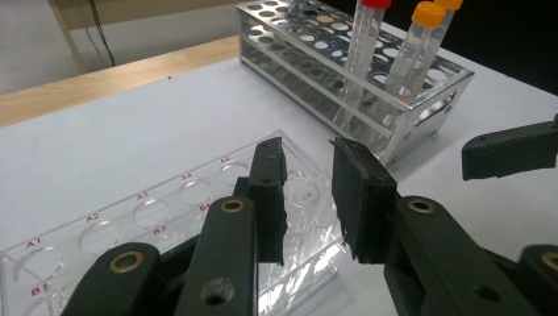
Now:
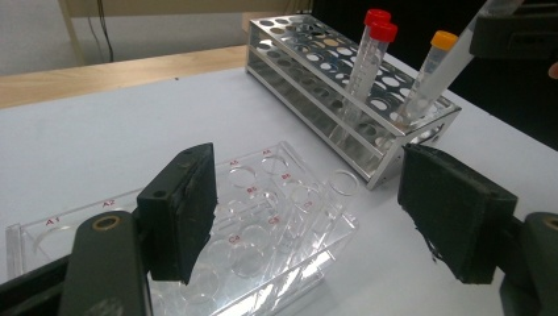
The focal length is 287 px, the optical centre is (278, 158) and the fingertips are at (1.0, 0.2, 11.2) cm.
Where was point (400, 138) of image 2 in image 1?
[407, 113]
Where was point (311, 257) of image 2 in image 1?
[320, 251]
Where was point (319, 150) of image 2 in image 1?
[322, 136]
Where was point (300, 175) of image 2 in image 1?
[299, 166]
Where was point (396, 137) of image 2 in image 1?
[403, 112]
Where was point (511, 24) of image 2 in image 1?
out of view
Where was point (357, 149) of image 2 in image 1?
[363, 130]
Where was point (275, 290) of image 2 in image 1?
[287, 289]
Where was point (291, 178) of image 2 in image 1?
[289, 170]
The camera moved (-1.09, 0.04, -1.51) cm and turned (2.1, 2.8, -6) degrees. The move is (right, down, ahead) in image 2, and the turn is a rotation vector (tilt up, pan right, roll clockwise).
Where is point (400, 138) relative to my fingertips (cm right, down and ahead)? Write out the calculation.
In image 1: (407, 113)
Lens distortion: small
Without the rotation = (407, 113) rotated by (-2.1, -2.8, 6) degrees = (393, 137)
Shift in x = 393 - 400 = -7 px, too small to triangulate
Estimated depth ~ 23.8 cm
Right of the camera = (x - centre x) * depth / focal length = (400 - 278) * 23.8 / 287 = 10.1 cm
Down from the camera = (y - centre y) * depth / focal length = (138 - 158) * 23.8 / 287 = -1.7 cm
From the fingertips = (right, down, depth) - fingertips = (10.1, -1.7, 23.8) - (1.0, 0.2, 11.2) = (9.1, -1.9, 12.6) cm
If I closed now, would that point be between the fingertips? no
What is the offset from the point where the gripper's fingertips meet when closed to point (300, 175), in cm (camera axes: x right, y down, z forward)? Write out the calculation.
In image 1: (299, 166)
Lens distortion: small
Without the rotation = (299, 166) rotated by (-2.1, -2.8, 6) degrees = (283, 178)
Shift in x = 283 - 300 = -17 px
Pixels from centre = 283 - 278 = 5 px
Depth = (focal length * move right - pixels from centre * move ahead) / shift = (287 * (-1.09) - 5 * (-1.51)) / (-17) = (-312.83 - (-7.55)) / (-17) = -305.28 / (-17) = 18.0 cm
Right of the camera = (x - centre x) * depth / focal length = (300 - 278) * 18.0 / 287 = 1.4 cm
Down from the camera = (y - centre y) * depth / focal length = (175 - 158) * 18.0 / 287 = 1.1 cm
From the fingertips = (right, down, depth) - fingertips = (1.4, 1.1, 18.0) - (1.0, 0.2, 11.2) = (0.4, 0.9, 6.8) cm
If I closed now, would that point be between the fingertips? no
